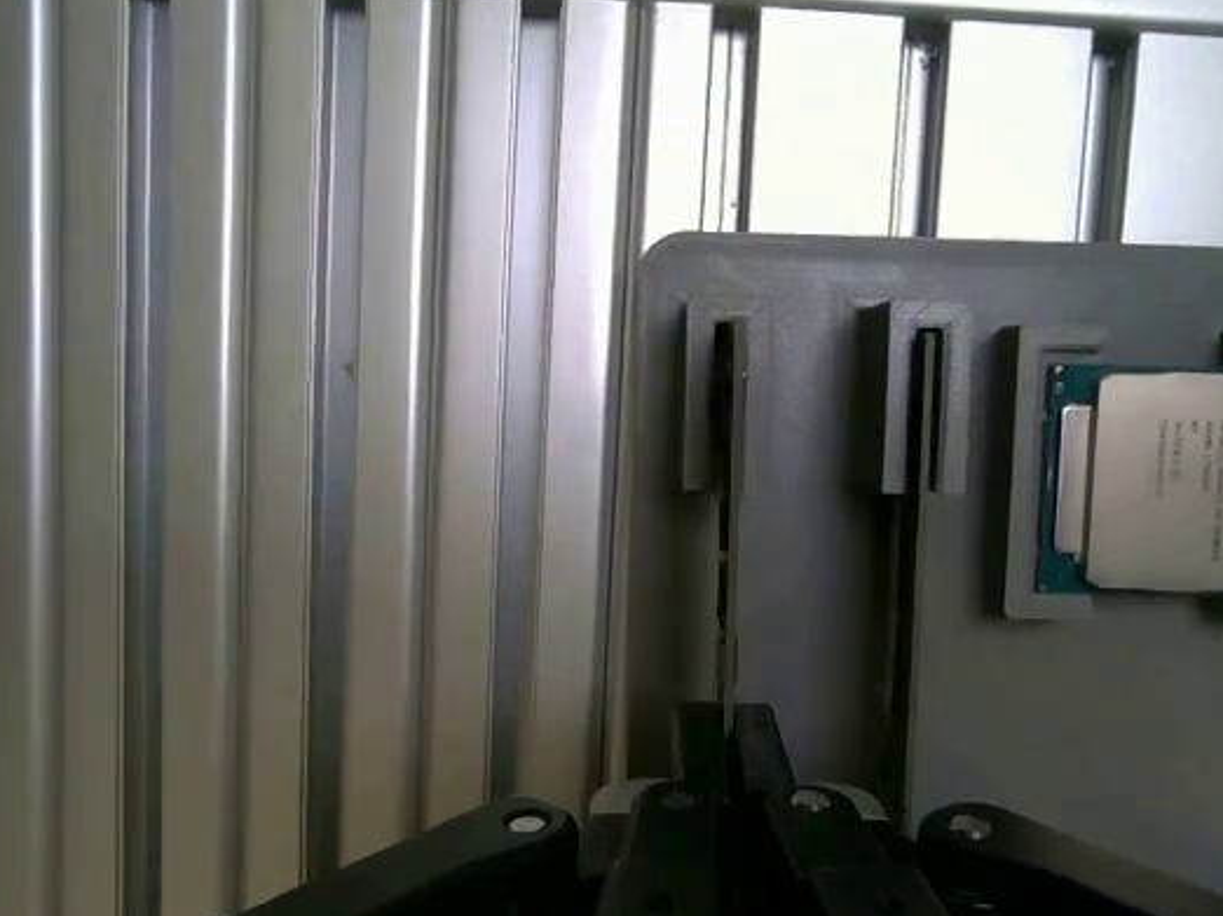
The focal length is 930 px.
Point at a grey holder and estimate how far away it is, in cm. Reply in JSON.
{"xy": [1118, 764], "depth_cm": 19.2}
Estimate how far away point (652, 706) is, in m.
0.194
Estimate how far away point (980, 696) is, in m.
0.190
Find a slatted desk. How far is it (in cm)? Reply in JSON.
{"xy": [254, 504], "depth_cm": 19.6}
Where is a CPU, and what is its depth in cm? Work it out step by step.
Pixel: (1177, 483)
Edges: (1176, 591), (1180, 371)
Span in pixels = √((1180 − 1176)² + (591 − 371)²) = 220 px
Real span ≈ 4.2 cm
Depth = focal length × real span / span in pixels = 930 × 4.2 / 220 = 17.8 cm
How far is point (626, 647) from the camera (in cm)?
19.5
